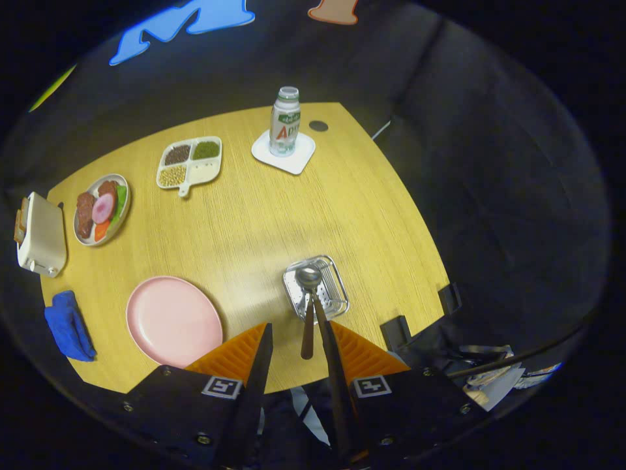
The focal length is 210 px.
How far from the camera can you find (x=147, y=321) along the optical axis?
279mm

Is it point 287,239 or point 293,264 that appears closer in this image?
point 293,264

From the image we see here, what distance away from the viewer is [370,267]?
1.393 feet

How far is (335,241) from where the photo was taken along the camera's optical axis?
0.430 metres

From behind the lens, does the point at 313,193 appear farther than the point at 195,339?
Yes

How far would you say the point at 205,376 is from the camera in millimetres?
57

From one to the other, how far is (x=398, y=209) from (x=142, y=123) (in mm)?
777

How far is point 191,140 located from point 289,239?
40.9cm

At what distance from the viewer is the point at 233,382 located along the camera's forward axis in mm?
57

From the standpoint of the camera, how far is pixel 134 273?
1.023 feet

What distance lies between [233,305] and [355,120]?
709 millimetres

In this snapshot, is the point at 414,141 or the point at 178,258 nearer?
the point at 178,258

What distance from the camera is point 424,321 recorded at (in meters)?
0.402

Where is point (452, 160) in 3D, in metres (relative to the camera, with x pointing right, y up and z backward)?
(0.485, 0.299, -0.581)

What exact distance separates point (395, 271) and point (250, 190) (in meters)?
0.371

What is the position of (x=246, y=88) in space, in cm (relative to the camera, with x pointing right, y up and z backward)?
(-18.1, 49.3, -45.7)

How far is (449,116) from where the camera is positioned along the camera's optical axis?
48.4cm

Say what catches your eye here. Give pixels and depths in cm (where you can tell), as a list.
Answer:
- blue cloth [68, 325]
- wire cutlery holder [335, 297]
- toaster [40, 234]
- spoon [308, 307]
- bottle [285, 121]: 36.9 cm
- pink plate [174, 320]: 29.7 cm
